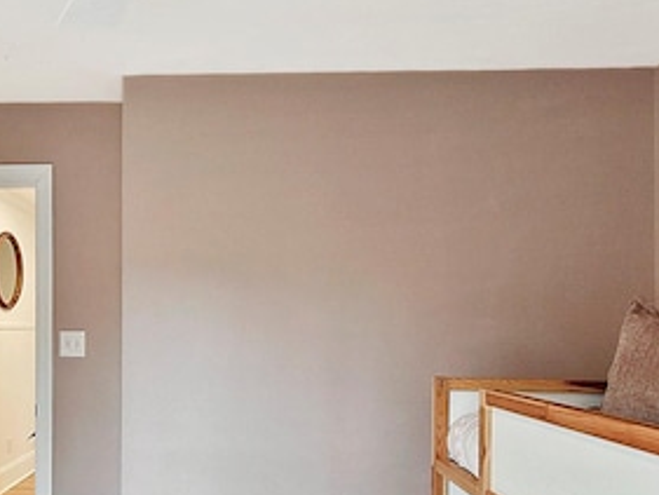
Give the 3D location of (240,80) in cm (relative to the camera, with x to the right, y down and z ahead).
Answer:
(-40, -67, 270)

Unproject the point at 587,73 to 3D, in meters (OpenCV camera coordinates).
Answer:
(0.99, -0.67, 2.91)

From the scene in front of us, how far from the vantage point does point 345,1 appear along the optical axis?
2.18 m

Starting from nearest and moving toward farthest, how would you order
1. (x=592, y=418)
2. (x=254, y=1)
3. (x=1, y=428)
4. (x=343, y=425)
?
(x=592, y=418) → (x=254, y=1) → (x=343, y=425) → (x=1, y=428)

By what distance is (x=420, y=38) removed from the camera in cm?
250

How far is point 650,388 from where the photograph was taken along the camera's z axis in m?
1.81

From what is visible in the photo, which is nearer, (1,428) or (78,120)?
(78,120)

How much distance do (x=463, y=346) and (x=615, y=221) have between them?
0.79 m

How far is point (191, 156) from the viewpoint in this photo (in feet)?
8.62

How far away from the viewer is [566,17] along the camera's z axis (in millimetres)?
2439

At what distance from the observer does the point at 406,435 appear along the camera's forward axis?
2.60 m

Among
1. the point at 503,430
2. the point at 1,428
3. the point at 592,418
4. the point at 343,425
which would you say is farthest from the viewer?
the point at 1,428

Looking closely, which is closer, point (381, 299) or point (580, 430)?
point (580, 430)

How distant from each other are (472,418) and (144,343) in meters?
1.30

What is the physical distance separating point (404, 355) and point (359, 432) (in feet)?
1.20

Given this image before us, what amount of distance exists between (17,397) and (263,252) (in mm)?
3200

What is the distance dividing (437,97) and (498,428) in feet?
5.04

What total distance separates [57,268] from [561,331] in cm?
222

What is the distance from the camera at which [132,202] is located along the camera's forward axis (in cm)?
257

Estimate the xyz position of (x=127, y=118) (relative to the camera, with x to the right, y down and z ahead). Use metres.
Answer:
(-0.86, -0.53, 2.61)

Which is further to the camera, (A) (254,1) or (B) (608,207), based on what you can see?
(B) (608,207)

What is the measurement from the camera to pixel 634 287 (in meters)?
2.83

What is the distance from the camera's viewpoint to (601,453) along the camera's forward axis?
4.04 feet
